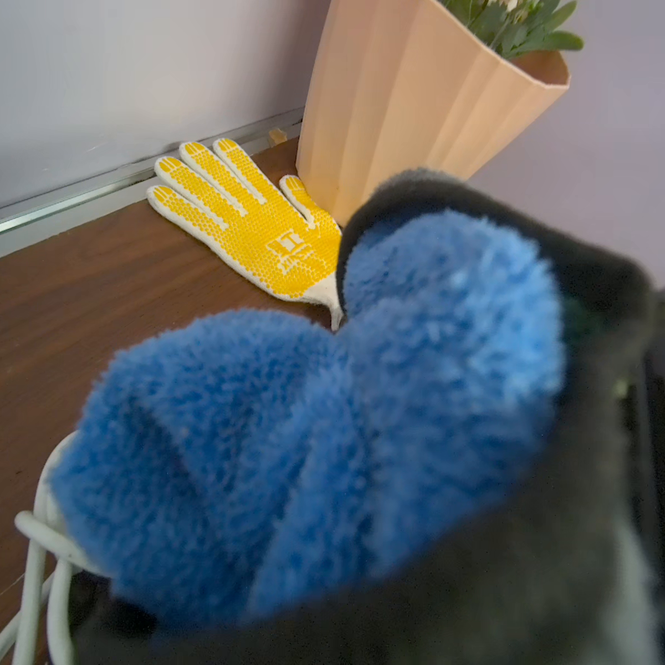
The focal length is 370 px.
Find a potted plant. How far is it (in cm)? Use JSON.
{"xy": [435, 77], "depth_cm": 24.9}
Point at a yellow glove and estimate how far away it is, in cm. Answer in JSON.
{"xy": [273, 236], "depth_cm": 33.4}
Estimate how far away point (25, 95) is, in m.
0.22
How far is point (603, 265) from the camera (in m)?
0.06
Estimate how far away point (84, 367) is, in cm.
24.1
